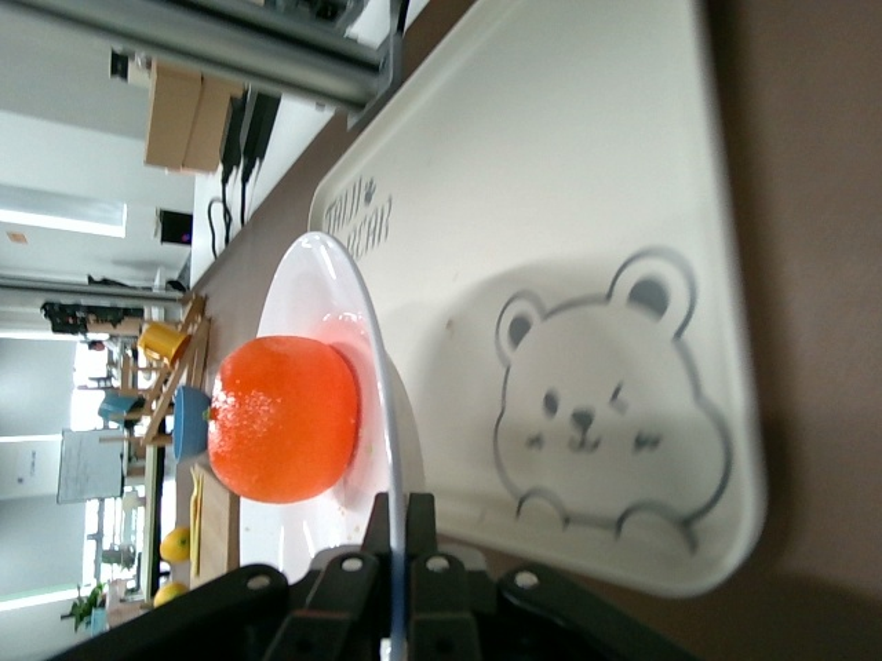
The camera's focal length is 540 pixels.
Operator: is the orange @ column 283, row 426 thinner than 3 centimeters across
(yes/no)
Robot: no
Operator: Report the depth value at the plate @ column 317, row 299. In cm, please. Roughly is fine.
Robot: The camera is 23 centimeters from the plate @ column 317, row 299.
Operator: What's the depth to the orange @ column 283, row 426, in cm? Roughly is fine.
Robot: About 20 centimeters from the camera.
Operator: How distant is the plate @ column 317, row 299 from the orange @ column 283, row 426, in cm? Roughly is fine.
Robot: About 6 centimeters apart.
